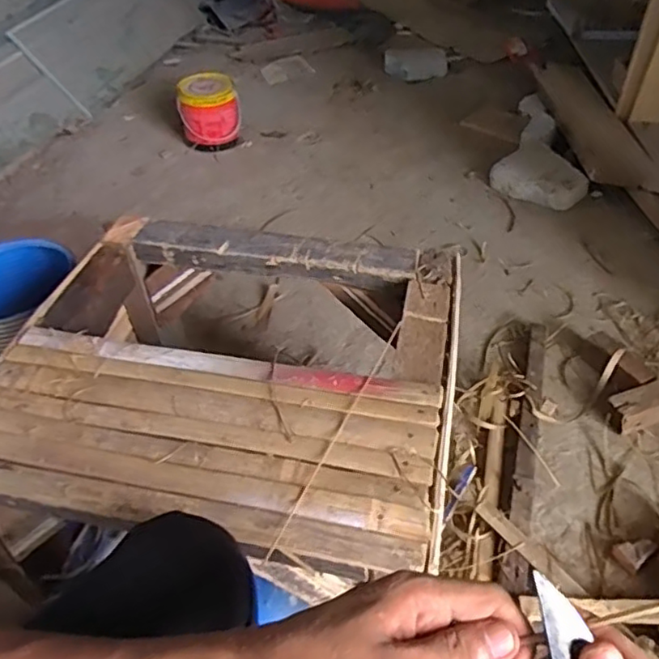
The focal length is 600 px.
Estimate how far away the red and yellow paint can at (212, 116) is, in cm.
163.6
